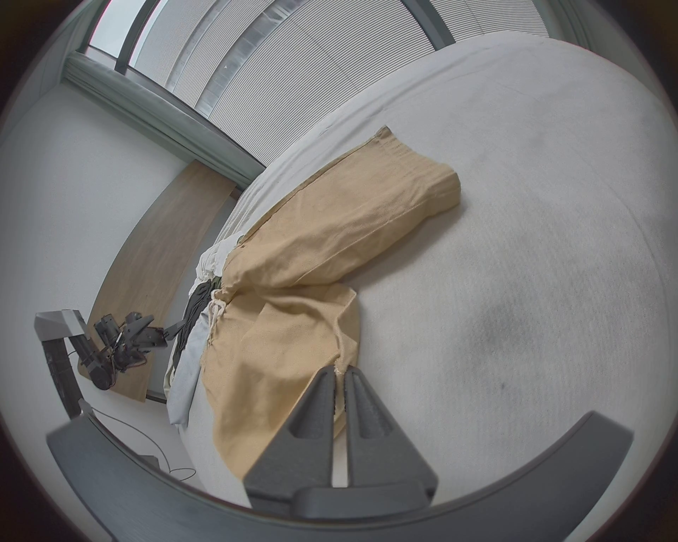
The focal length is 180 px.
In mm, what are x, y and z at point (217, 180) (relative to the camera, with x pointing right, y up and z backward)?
(-884, 665, -1103)

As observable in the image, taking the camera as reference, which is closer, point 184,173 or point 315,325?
point 315,325

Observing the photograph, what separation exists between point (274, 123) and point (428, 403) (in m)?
1.407

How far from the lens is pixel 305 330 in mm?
138

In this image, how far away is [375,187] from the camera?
0.188 meters

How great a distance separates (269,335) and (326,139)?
0.524 meters

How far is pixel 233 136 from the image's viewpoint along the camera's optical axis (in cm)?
98.9

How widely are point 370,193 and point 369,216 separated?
7.7 cm

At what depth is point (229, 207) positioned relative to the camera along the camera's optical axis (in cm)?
119.8

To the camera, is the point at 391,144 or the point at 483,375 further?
the point at 391,144

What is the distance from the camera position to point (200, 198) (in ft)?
3.242

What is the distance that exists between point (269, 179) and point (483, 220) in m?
0.823

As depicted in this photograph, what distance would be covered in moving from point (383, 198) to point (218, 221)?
1.325 metres

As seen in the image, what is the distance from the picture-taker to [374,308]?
0.131 metres

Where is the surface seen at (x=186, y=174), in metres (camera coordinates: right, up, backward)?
(-1.041, 0.670, -0.935)

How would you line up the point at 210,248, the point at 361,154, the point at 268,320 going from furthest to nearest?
the point at 210,248, the point at 361,154, the point at 268,320

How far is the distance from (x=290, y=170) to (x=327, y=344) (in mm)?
557

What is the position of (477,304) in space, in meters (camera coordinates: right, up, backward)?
(0.077, -0.018, -0.085)

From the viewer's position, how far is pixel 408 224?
120mm

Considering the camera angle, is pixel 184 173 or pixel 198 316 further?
pixel 184 173

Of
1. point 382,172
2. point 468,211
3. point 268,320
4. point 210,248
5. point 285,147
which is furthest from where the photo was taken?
point 285,147

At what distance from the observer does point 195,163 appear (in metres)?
0.994

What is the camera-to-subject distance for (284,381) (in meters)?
0.115
